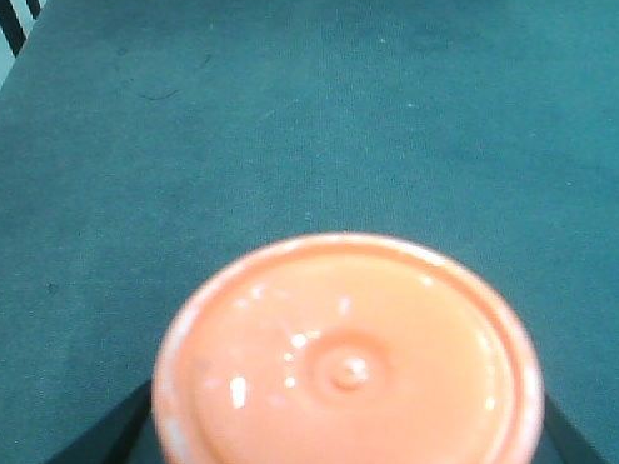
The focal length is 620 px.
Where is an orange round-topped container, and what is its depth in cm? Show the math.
Location: (349, 384)
Opposite edges: (154, 401), (542, 401)
Span in the image = 542 - 154 = 388 px
True span ≈ 4.8 cm
Depth = focal length * true span / span in the image = 620 * 4.8 / 388 = 7.7 cm
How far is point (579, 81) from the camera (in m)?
0.633
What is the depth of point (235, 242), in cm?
49.9
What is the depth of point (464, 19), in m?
0.713
